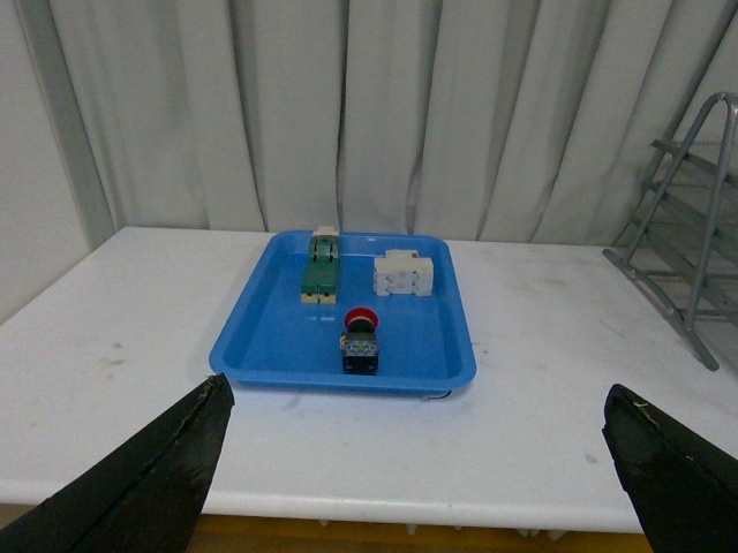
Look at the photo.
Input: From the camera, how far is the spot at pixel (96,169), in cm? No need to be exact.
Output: 70 cm
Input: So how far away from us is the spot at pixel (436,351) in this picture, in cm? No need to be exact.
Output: 52 cm
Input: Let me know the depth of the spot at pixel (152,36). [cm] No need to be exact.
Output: 60 cm
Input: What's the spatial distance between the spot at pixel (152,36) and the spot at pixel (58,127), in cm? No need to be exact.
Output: 18 cm
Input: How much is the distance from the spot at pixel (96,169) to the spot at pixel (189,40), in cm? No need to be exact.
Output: 26 cm
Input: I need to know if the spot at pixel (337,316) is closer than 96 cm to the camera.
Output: Yes
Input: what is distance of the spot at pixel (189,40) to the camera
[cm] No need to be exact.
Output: 59 cm
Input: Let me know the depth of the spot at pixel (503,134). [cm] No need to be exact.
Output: 64 cm
